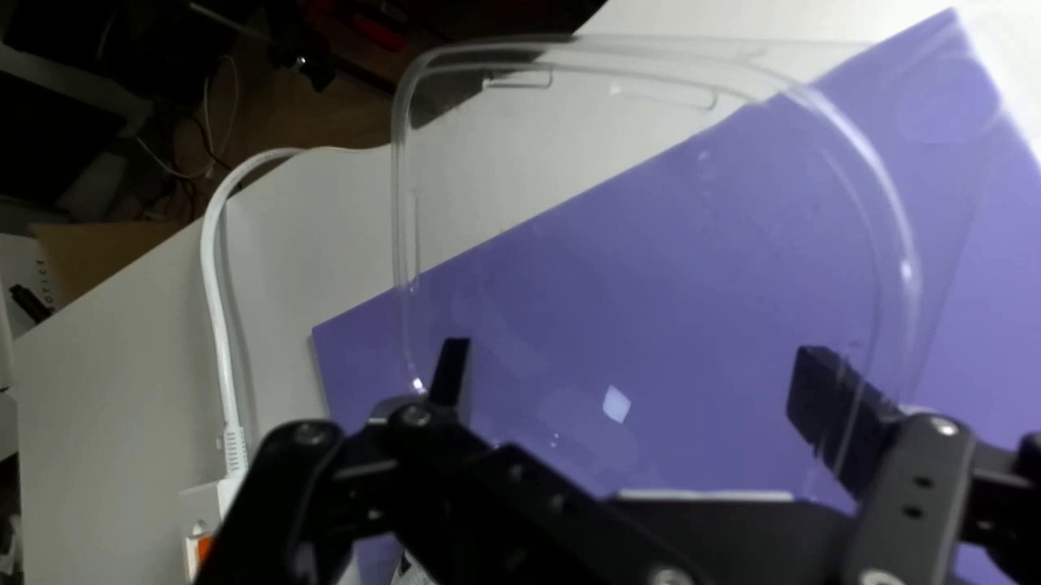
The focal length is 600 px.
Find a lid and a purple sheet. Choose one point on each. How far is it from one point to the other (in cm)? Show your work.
Lid: pixel (652, 228), depth ≈ 24.3 cm
Purple sheet: pixel (638, 305), depth ≈ 24.4 cm
Gap across the image ≈ 3.2 cm
Depth gap = 24.4 − 24.3 = 0.1 cm
Total distance = √(gap across the image² + depth gap²) = √(3.2² + 0.1²) = 3.2 cm
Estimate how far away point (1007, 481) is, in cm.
11.0
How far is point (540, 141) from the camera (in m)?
0.276
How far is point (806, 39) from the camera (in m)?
0.217
